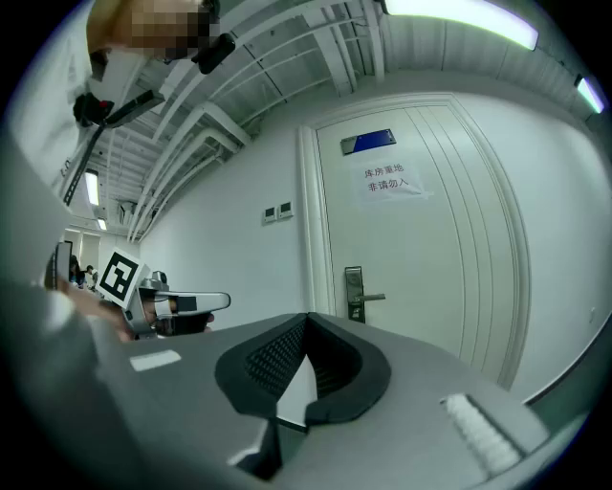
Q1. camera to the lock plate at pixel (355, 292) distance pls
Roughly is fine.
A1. approximately 0.58 m

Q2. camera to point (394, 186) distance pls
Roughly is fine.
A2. approximately 0.56 m

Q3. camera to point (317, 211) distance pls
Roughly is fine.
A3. approximately 0.70 m

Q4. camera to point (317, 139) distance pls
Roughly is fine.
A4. approximately 0.76 m

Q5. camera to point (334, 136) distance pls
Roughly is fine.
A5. approximately 0.71 m

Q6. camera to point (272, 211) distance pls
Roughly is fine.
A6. approximately 0.82 m

